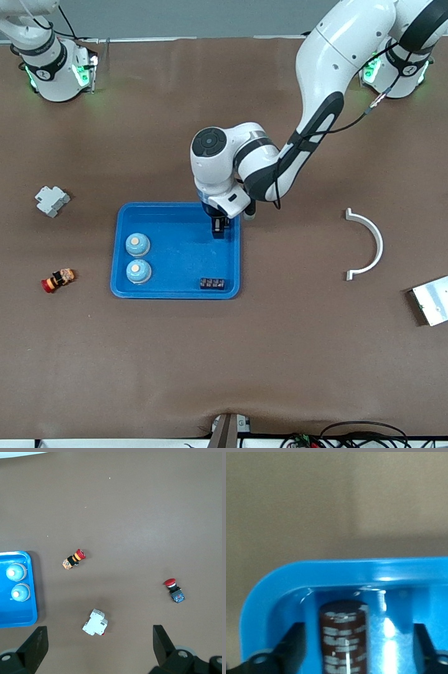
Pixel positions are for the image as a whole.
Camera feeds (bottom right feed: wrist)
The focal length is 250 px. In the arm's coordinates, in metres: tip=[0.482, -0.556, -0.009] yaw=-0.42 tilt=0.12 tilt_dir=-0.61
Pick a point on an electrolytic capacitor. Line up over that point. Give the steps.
Electrolytic capacitor: at (344, 647)
Spot straight below the gripper: (358, 643)
Offset right in the image: about -0.009 m
Offset up in the image: about 0.015 m
Image right, in the arm's axes = (cos(yaw), sin(yaw)) = (cos(-0.42), sin(-0.42)) = (0.913, -0.408)
Image up, in the arm's axes = (-sin(yaw), cos(yaw)) = (0.408, 0.913)
Move = offset right * image right + offset up * image up = -0.009 * (0.913, -0.408) + 0.015 * (0.408, 0.913) = (-0.002, 0.017) m
Target = tip + move = (0.482, -0.556) + (-0.002, 0.017) = (0.480, -0.539) m
Length of the move = sqrt((-0.002)^2 + 0.017^2) = 0.017 m
Lined up already (within 0.02 m)? 0.017 < 0.02, so yes
